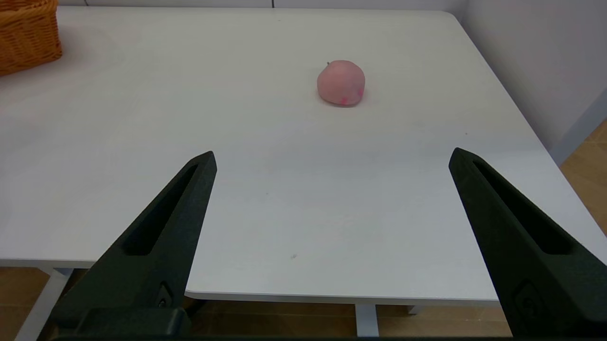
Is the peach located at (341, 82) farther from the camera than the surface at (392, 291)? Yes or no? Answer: yes
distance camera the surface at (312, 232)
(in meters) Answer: 0.282 m
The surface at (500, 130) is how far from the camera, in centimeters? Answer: 38.0 cm
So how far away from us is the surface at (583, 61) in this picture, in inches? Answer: 13.2 in
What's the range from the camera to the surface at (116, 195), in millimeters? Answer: 312 mm
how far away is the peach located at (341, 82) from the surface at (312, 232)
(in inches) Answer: 8.3 in
